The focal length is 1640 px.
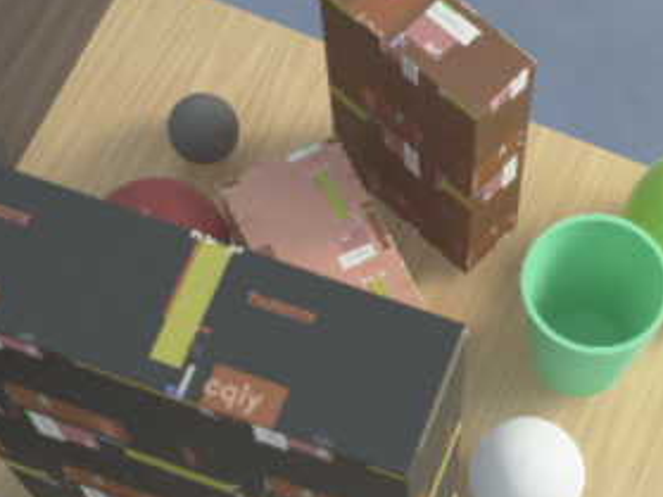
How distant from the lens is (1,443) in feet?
2.25

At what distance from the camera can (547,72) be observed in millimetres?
1388

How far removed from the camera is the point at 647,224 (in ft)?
2.63

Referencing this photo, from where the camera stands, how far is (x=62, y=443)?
2.102 feet

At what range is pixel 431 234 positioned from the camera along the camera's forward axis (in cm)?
85.7

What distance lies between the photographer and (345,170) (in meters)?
0.81

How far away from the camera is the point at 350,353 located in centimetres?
51.9

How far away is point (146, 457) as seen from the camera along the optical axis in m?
0.61

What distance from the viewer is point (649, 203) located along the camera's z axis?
31.60 inches
